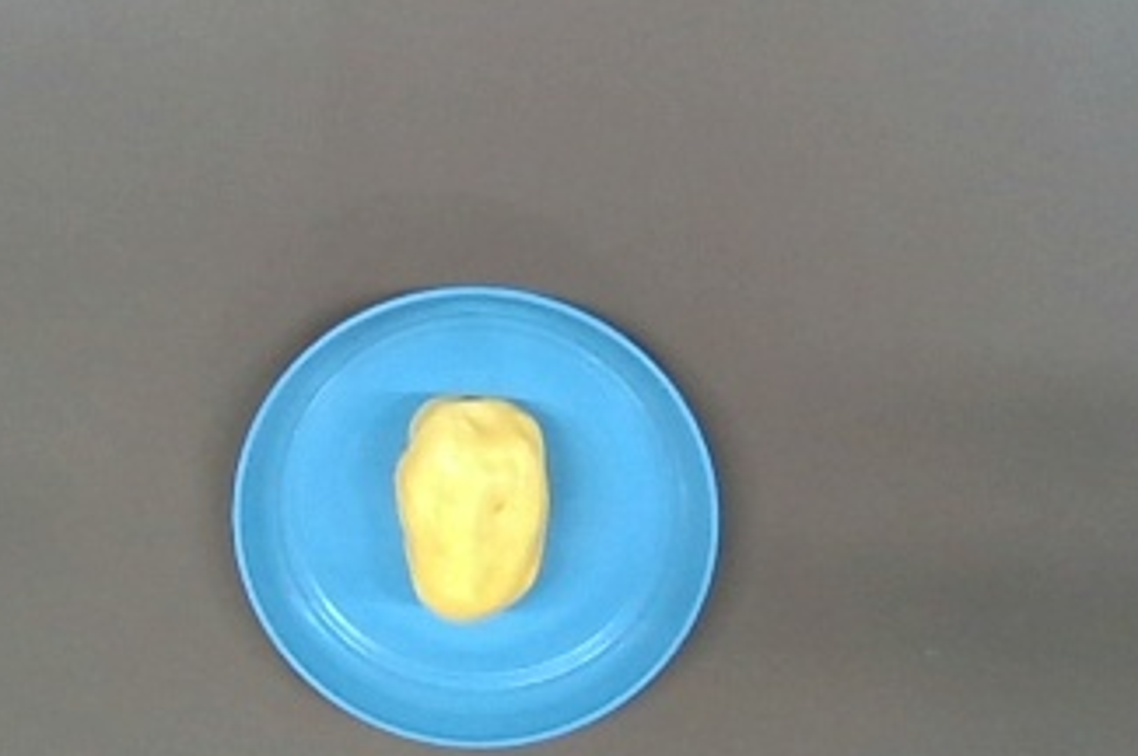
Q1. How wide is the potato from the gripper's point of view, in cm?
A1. 5.8

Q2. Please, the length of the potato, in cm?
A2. 8.8

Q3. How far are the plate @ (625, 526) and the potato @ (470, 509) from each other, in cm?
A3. 8.0

